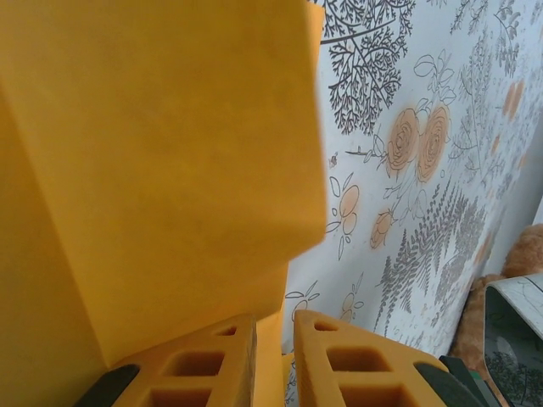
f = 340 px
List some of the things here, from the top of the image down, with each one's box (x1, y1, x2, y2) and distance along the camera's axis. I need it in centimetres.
- orange paper sheet: [0, 0, 325, 407], 6.1 cm
- brown plush toy: [449, 224, 543, 407], 44.6 cm

